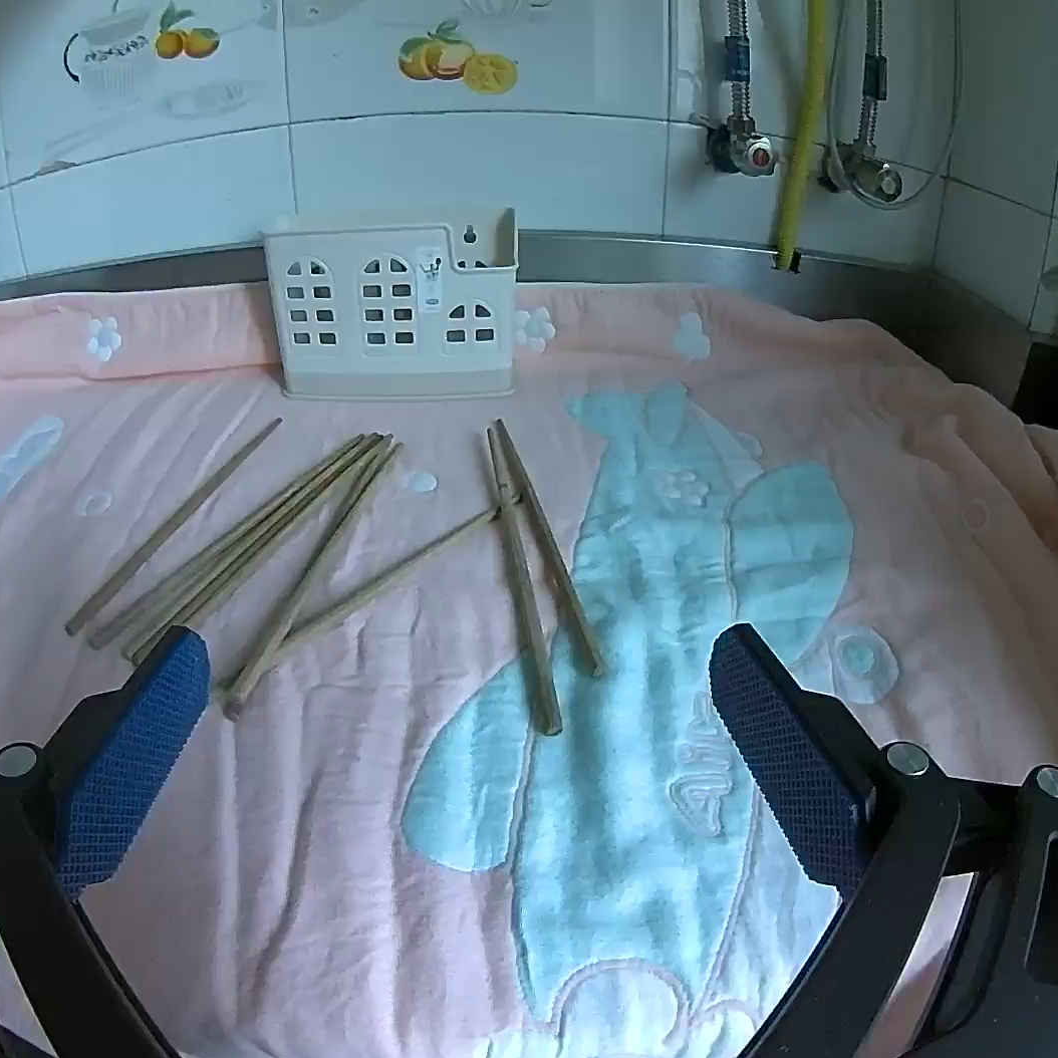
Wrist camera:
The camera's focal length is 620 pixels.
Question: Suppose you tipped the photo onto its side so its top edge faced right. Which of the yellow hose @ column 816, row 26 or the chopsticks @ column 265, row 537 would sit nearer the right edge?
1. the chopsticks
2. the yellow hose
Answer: 2.

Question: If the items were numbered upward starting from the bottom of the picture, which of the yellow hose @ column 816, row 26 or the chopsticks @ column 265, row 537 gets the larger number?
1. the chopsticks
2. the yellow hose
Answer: 2.

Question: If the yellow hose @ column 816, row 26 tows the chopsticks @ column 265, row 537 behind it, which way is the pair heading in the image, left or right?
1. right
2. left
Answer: 1.

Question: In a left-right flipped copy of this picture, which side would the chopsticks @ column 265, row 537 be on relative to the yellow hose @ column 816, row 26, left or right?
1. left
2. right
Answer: 2.

